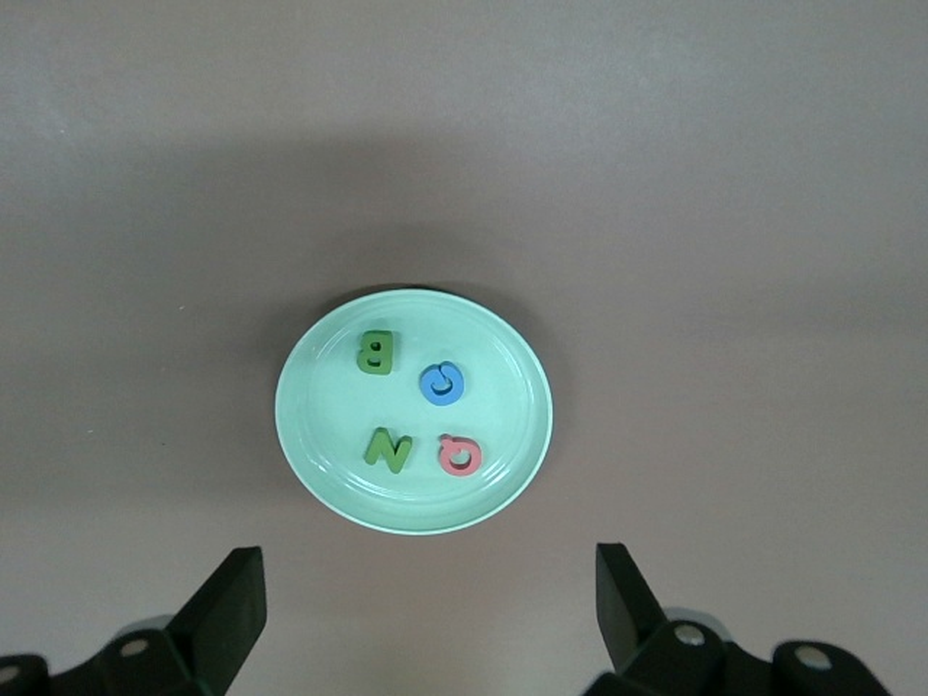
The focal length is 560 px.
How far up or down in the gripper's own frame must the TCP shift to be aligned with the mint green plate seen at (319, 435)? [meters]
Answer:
The gripper's vertical error to the mint green plate seen at (319, 435), expressed in its own frame, is 0.035 meters down.
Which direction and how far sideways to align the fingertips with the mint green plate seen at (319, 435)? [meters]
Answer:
The left-right offset of the mint green plate seen at (319, 435) with respect to the end effector is 0.098 meters left.
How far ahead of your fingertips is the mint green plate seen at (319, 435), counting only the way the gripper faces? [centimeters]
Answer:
Along where the gripper points, the separation between its tips and the mint green plate seen at (319, 435) is 25.9 centimeters.
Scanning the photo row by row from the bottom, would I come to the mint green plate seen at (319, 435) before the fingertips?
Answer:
No.
